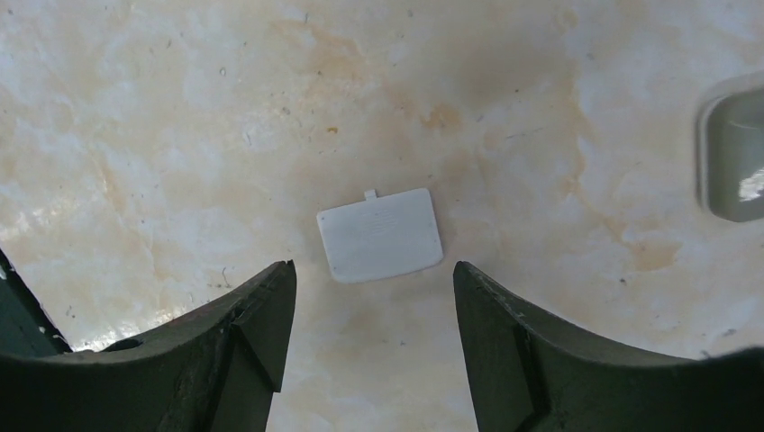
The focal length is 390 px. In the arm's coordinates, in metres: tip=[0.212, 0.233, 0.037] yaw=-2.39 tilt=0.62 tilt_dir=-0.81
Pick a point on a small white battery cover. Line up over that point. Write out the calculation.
Small white battery cover: pixel (379, 234)
Spot straight below the gripper: (373, 250)
Error right in the picture ~ 0.003 m
Error up in the picture ~ 0.008 m
Picture right, in the arm's axes = (cos(yaw), sin(yaw)) = (cos(-2.39), sin(-2.39)) = (-0.731, -0.683)
Picture up, in the arm's axes = (-sin(yaw), cos(yaw)) = (0.683, -0.731)
Move = error right * picture right + error up * picture up = 0.003 * (-0.731, -0.683) + 0.008 * (0.683, -0.731) = (0.003, -0.008) m
Goal = tip + move = (0.212, 0.233) + (0.003, -0.008) = (0.215, 0.225) m
Distance to move = sqrt(0.003**2 + (-0.008)**2) = 0.009 m
Lined up to begin with (within 0.02 m)? 0.009 < 0.02, so yes
